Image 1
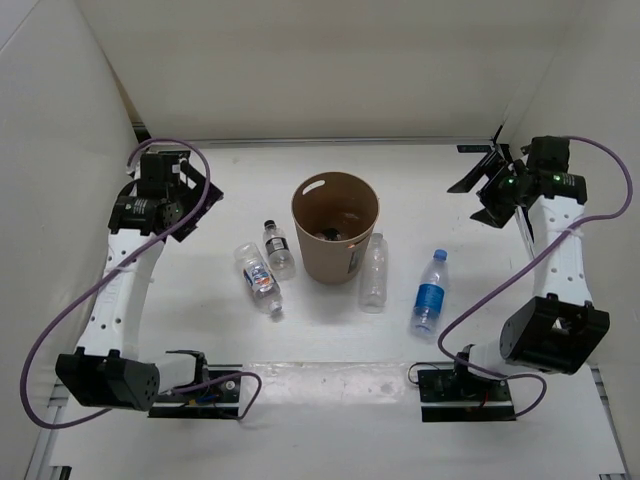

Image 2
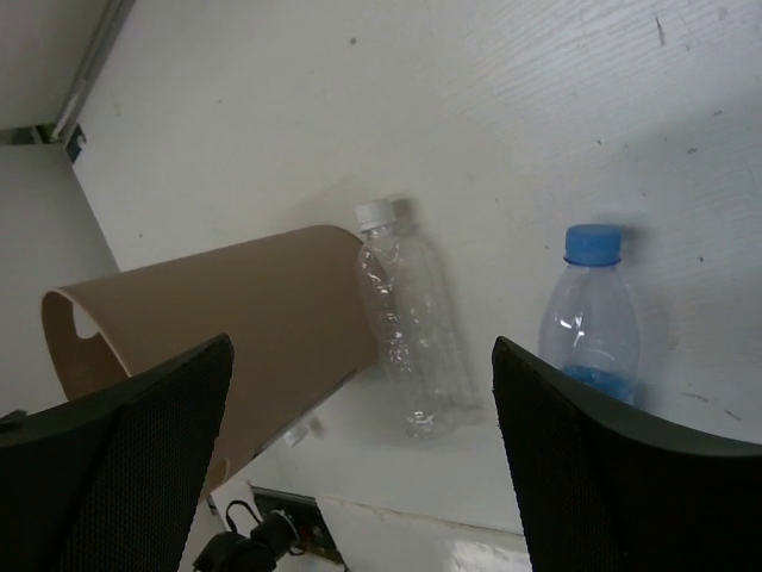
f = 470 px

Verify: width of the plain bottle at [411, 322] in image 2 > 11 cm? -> No
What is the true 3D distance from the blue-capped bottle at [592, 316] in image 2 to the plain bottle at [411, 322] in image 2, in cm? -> 16.6 cm
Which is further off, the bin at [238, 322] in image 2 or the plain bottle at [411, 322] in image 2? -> The plain bottle
